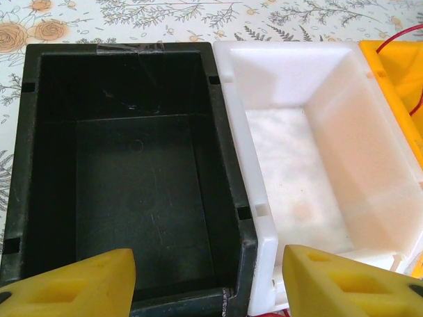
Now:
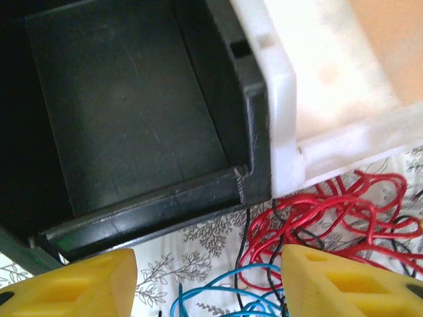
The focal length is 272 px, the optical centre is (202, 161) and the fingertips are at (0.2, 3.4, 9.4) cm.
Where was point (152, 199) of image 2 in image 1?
[155, 304]
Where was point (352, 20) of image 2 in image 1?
[322, 173]
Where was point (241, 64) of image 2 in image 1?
[243, 223]
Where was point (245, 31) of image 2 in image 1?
[249, 200]
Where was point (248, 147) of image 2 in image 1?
[236, 277]
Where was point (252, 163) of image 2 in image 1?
[237, 290]
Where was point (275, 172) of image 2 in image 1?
[253, 297]
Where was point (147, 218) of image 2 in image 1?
out of view
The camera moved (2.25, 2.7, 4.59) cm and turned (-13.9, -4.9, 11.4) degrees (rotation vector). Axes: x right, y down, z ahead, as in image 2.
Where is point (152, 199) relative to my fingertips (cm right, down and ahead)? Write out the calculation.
Match in image 1: (155, 304)
Lens distortion: small
Corrected for the turn = (155, 304) rotated by (13.9, 4.9, -11.4) degrees = (202, 231)
Disparity in x = 202 - 152 = 50 px
Pixels from centre = 202 - 202 = 0 px
Depth = (focal length * move right - pixels from centre * move ahead) / disparity = (272 * 2.25 - 0 * 4.59) / 50 = (612 - 0) / 50 = 612 / 50 = 12.2 cm
Right of the camera = (x - centre x) * depth / focal length = (152 - 202) * 12.2 / 272 = -2.2 cm
Down from the camera = (y - centre y) * depth / focal length = (199 - 161) * 12.2 / 272 = 1.7 cm
From the fingertips = (right, down, depth) - fingertips = (-2.2, 1.7, 12.2) - (0.2, 3.4, 9.4) = (-2.4, -1.7, 2.8) cm
Between the fingers? no
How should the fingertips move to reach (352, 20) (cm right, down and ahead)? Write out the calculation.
Match in image 1: (322, 173)
Lens distortion: small
Corrected for the turn = (322, 173) rotated by (13.9, 4.9, -11.4) degrees = (348, 77)
Disparity in y = 77 - 20 = 57 px
Pixels from centre = 77 - 161 = -84 px
Depth = (focal length * move down - pixels from centre * move ahead) / disparity = (272 * 2.7 - (-84) * 4.59) / 57 = (734.4 - (-385.56)) / 57 = 1119.96 / 57 = 19.6 cm
Right of the camera ≈ 10.9 cm
Down from the camera ≈ -10.3 cm
From the fingertips = (right, down, depth) - fingertips = (10.9, -10.3, 19.6) - (0.2, 3.4, 9.4) = (10.7, -13.7, 10.2) cm
Between the fingers? no
